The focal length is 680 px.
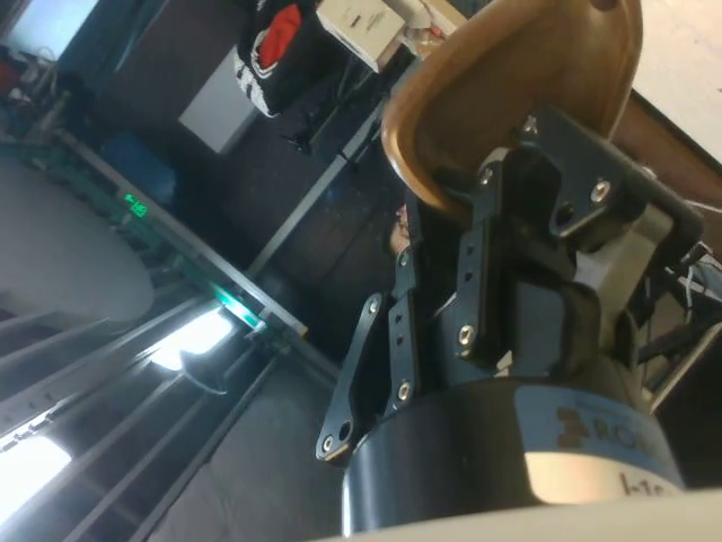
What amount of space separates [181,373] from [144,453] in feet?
2.369

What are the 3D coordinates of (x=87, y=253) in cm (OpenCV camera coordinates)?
(-163.4, -17.6, 408.4)

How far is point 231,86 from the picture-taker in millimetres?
4644

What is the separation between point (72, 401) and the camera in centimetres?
314.6

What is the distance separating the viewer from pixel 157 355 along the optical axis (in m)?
3.921

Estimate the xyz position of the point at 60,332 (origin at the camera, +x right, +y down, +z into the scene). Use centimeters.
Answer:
(-154.7, 25.1, 352.5)

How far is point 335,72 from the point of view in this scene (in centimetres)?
431.7

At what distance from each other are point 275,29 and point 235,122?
2.218m

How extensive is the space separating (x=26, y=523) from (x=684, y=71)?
2703mm

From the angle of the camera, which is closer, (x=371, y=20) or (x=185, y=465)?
(x=371, y=20)

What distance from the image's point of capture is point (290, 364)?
4.898 meters

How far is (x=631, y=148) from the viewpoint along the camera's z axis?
104.8 cm

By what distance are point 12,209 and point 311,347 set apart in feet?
7.081

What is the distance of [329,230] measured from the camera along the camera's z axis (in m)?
4.912

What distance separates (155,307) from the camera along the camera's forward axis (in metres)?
4.400

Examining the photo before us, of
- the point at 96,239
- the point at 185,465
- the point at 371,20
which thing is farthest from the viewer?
the point at 96,239

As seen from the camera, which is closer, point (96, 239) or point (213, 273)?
point (96, 239)

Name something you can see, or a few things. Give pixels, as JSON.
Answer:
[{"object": "cup", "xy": [519, 67]}]
